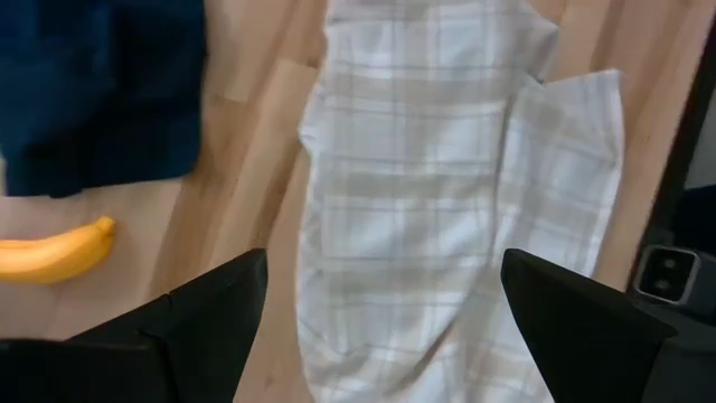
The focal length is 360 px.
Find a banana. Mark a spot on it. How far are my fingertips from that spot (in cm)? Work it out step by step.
Where the fingertips would meet: at (393, 268), depth ≈ 11.0 cm
Banana: at (56, 249), depth ≈ 28.1 cm
Forward = object depth - fingertip depth = 28.1 - 11.0 = 17.1 cm
Right of the fingertips ≈ -24.8 cm
Down from the fingertips ≈ 1.6 cm
Distance = √(forward² + right² + down²) = √(17.1² + (-24.8)² + 1.6²) = 30.2 cm
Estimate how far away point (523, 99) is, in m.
0.306
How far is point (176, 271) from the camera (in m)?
0.315
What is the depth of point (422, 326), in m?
0.291
